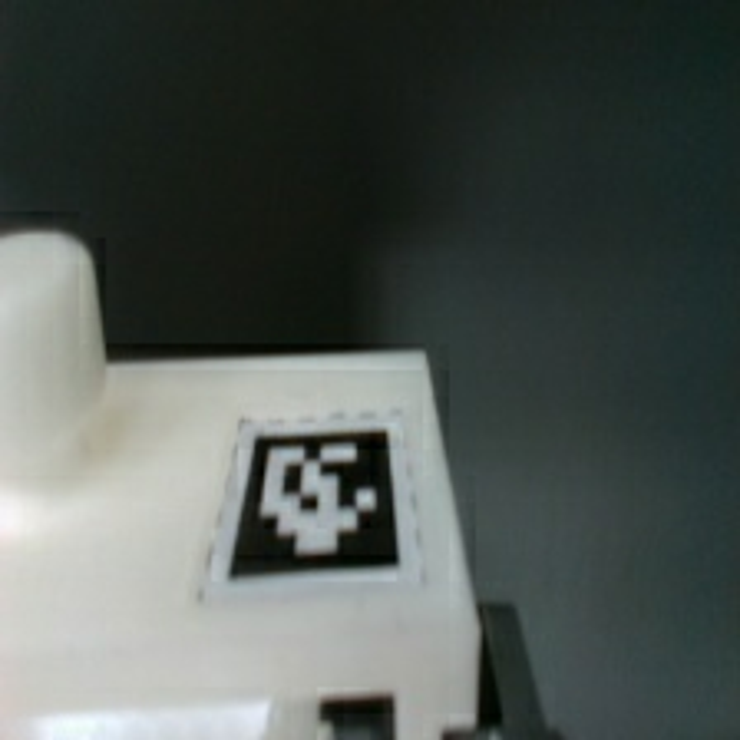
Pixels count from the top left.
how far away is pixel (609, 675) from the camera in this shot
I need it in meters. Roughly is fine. 0.15
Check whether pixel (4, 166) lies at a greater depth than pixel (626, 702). No
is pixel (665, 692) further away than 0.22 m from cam No
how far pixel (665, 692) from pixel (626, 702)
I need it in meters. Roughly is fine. 0.01
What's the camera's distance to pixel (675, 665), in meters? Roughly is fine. 0.15
